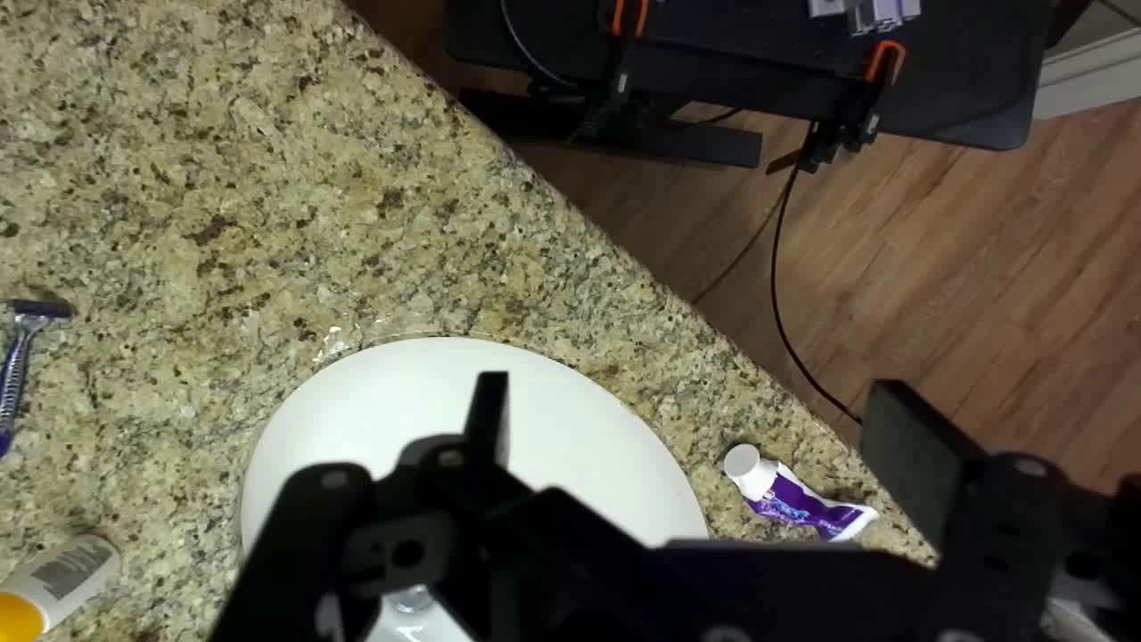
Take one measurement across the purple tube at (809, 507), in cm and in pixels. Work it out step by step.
Real span ~ 13.9 cm
Opposite edges: (721, 462), (858, 533)
Span in pixels = sqrt((858 - 721)**2 + (533 - 462)**2) = 154 px
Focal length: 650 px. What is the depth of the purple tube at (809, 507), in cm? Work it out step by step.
Depth = focal length * real span / span in pixels = 650 * 13.9 / 154 = 58.7 cm
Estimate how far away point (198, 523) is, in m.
0.510
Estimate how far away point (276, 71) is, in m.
0.482
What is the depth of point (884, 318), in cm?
152.3
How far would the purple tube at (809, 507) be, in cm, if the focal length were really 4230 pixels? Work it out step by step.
Depth = focal length * real span / span in pixels = 4230 * 13.9 / 154 = 381.8 cm
